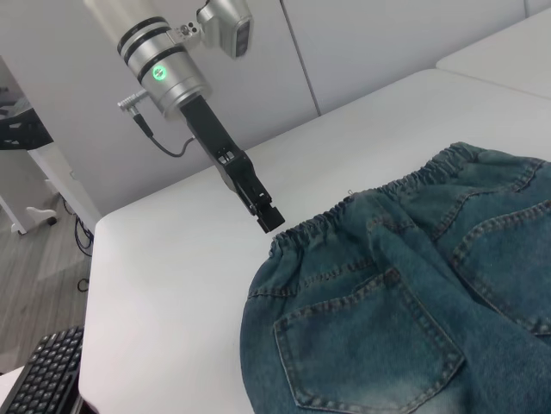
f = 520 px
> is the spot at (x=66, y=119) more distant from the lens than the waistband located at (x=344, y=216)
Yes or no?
yes
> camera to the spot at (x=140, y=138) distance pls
It's roughly 82 centimetres from the lens.
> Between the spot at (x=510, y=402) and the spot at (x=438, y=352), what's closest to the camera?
The spot at (x=510, y=402) is nearer.
